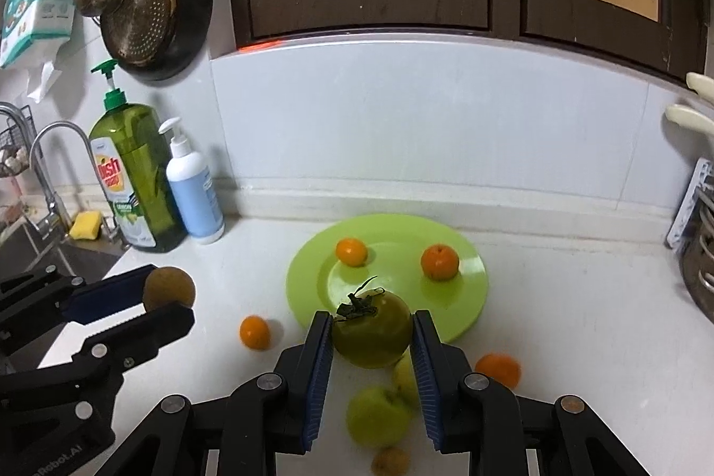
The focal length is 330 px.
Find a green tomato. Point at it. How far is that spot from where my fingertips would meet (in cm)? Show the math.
Where the fingertips would meet: at (374, 322), depth ≈ 12.9 cm
Green tomato: at (373, 330), depth ≈ 10.2 cm
Forward = object depth - fingertip depth = 10.2 - 12.9 = -2.7 cm
Right of the fingertips ≈ 0.0 cm
Down from the fingertips ≈ -0.5 cm
Distance = √(forward² + right² + down²) = √((-2.7)² + 0.0² + (-0.5)²) = 2.7 cm
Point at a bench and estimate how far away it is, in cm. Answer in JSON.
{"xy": [579, 345], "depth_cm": 27.5}
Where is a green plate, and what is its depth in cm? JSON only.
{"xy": [468, 287], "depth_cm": 33.4}
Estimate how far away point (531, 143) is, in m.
0.368
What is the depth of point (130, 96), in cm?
40.1
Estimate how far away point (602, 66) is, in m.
0.292
